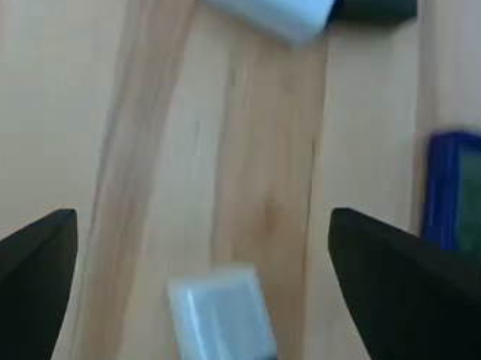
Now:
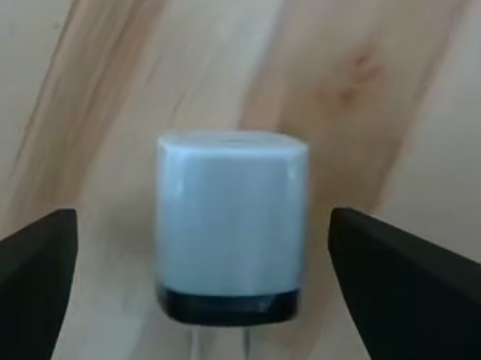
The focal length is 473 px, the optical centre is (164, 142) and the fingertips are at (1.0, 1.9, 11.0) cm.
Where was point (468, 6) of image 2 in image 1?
[316, 159]
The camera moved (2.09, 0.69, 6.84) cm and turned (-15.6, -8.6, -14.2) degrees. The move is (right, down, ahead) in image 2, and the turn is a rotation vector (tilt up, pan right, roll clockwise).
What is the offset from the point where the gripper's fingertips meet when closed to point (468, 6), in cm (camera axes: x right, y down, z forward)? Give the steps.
Same point in image 1: (316, 159)
Lens distortion: small
Without the rotation = (316, 159) rotated by (15.6, 8.6, 14.2) degrees = (409, 76)
Shift in y = 76 − 6 = 70 px
Pixels from centre = 76 − 142 = -66 px
Depth = (focal length × move down − pixels from centre × move ahead) / shift = (473 × 0.69 − (-66) × 6.84) / 70 = (326.37 − (-451.44)) / 70 = 777.81 / 70 = 11.1 cm
Right of the camera = (x − centre x) × depth / focal length = (468 − 164) × 11.1 / 473 = 7.1 cm
Down from the camera = (y − centre y) × depth / focal length = (6 − 142) × 11.1 / 473 = -3.2 cm
From the fingertips = (right, down, depth) − fingertips = (7.1, -3.2, 11.1) − (1.0, 1.9, 11.0) = (6.1, -5.1, 0.1) cm
Between the fingers? no
